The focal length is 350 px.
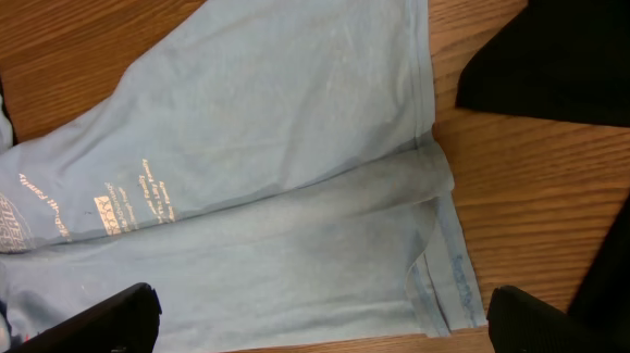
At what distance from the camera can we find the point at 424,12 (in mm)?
243

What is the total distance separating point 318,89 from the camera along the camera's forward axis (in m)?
0.27

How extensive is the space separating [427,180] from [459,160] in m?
0.03

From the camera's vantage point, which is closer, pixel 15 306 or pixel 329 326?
pixel 329 326

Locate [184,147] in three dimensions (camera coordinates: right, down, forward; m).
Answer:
(-0.114, -0.026, 0.310)

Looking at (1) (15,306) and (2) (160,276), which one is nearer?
(2) (160,276)

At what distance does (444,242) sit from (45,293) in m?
0.42

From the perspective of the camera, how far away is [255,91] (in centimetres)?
28.5

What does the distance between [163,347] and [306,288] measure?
0.18 meters

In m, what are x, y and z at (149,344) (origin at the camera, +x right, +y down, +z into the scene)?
(-0.043, 0.044, 0.093)

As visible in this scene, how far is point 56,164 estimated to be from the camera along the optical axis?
0.35 meters

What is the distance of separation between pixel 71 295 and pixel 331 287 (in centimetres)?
28.7

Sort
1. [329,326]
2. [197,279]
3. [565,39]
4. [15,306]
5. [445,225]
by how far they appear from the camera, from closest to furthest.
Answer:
1. [565,39]
2. [445,225]
3. [329,326]
4. [197,279]
5. [15,306]

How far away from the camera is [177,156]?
31.4 cm

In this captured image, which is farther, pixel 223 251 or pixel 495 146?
pixel 223 251

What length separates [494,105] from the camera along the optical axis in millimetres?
242

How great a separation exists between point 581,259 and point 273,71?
272mm

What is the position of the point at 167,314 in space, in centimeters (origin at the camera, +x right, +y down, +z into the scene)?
(-14.9, 13.9, 35.7)

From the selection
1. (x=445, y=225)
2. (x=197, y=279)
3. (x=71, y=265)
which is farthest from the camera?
(x=71, y=265)

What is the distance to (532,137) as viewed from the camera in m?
0.24

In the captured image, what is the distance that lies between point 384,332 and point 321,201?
129 mm

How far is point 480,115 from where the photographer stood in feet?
0.82

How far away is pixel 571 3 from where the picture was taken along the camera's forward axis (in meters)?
0.22
